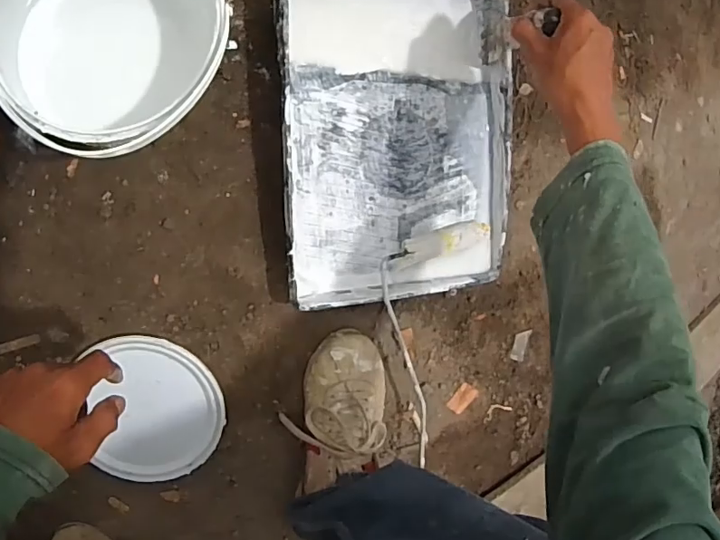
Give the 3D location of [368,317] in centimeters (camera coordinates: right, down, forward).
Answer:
(1.0, 5.6, 66.2)

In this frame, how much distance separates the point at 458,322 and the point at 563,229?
1.027ft

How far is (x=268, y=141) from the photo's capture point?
570 millimetres

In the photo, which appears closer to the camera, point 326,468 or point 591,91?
point 591,91

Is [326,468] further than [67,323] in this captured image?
Yes

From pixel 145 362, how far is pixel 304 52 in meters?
0.370

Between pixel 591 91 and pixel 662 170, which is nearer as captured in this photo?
pixel 591 91

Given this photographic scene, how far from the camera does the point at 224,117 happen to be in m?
0.560

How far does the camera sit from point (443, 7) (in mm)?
609

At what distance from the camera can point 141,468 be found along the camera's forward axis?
56.6 centimetres

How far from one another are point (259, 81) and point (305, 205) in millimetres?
142

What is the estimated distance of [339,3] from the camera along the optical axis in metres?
0.557

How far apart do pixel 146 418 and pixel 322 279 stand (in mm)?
245

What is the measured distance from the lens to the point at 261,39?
0.554 m

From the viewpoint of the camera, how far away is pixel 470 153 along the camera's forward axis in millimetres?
642

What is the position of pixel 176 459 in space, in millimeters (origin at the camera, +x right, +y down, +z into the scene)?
(-199, 216, 577)

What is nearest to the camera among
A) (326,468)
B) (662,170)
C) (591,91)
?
(591,91)

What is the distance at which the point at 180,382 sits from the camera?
1.848 feet

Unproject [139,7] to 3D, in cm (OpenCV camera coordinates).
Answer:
(-20.3, -24.3, 45.0)

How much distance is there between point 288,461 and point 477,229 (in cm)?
36.3

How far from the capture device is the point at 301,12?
0.546 metres

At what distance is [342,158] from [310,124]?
0.050 m

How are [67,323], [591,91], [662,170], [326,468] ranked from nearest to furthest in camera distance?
[591,91], [67,323], [326,468], [662,170]
